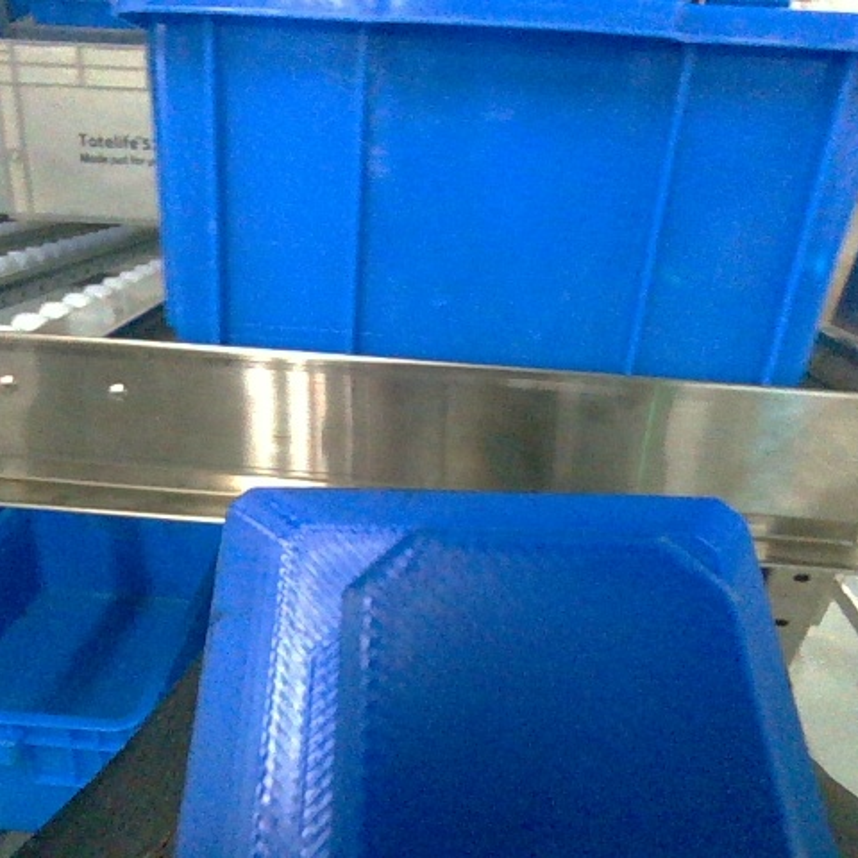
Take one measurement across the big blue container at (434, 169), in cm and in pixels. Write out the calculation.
True span ≈ 31.1 cm
Opposite edges: (160, 149), (853, 200)
Span in the image = sqrt((853 - 160)^2 + (200 - 149)^2) = 695 px
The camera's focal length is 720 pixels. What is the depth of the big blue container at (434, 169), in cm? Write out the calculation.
Distance = focal length * true span / span in the image = 720 * 31.1 / 695 = 32.2 cm
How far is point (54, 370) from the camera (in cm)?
35.7
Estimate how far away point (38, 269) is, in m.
0.746
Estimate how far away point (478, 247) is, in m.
0.331
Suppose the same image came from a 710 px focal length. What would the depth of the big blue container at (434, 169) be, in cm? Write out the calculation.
Distance = focal length * true span / span in the image = 710 * 31.1 / 695 = 31.8 cm
